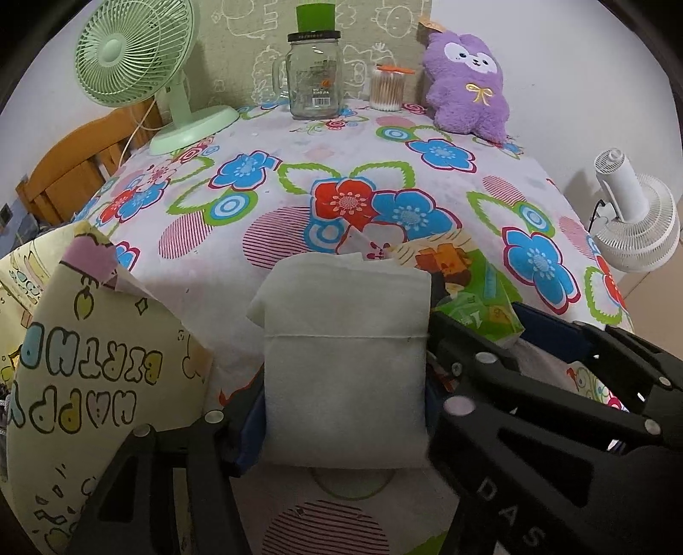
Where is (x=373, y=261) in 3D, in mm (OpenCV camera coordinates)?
(12, -16, 109)

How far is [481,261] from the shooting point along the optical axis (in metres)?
0.128

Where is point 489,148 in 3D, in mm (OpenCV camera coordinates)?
(207, -214, 287)

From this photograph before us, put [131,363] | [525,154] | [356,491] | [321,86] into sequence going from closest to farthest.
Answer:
1. [131,363]
2. [356,491]
3. [321,86]
4. [525,154]

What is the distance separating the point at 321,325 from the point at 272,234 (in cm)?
10.7

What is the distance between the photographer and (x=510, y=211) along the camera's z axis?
0.202 meters

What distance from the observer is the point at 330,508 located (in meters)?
0.089

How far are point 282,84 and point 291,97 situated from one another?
0.489 feet

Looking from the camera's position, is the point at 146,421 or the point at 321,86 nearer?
the point at 146,421

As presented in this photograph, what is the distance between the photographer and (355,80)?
1.176 ft

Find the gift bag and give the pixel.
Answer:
[86, 363]

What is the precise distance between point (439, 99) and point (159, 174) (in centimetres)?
40.8

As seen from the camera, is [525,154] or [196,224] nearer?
[196,224]

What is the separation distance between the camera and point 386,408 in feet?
0.301

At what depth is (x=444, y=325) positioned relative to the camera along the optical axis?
0.328 feet

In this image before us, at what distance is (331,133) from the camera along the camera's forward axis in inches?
11.10

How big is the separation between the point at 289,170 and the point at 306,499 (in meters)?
0.256

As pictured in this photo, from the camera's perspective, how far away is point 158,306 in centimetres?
7.9

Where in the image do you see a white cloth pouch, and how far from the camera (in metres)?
(346, 359), 0.095 metres
